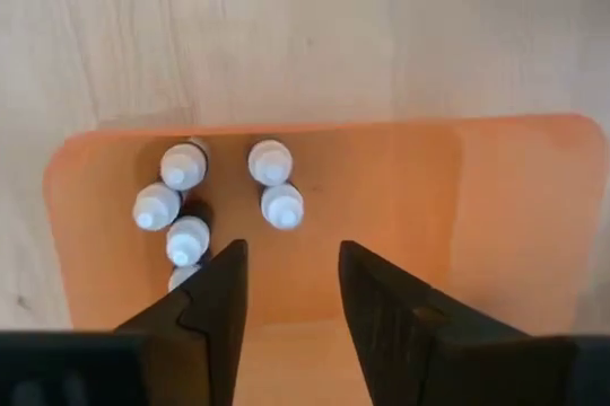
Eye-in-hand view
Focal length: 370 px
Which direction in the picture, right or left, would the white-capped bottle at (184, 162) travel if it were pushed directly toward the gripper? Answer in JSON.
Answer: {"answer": "right"}
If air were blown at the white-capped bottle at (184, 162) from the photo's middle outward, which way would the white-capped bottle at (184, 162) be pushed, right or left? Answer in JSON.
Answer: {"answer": "left"}
